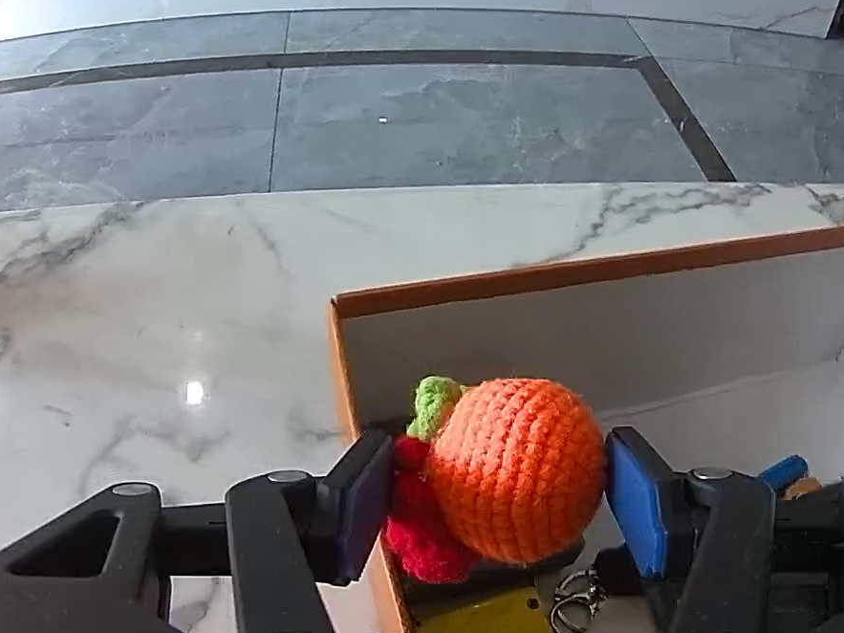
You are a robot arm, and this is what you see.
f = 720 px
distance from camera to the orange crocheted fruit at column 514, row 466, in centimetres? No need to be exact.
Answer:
The z-distance from the camera to the orange crocheted fruit at column 514, row 466 is 13 cm.
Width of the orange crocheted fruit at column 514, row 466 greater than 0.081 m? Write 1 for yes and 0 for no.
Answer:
0
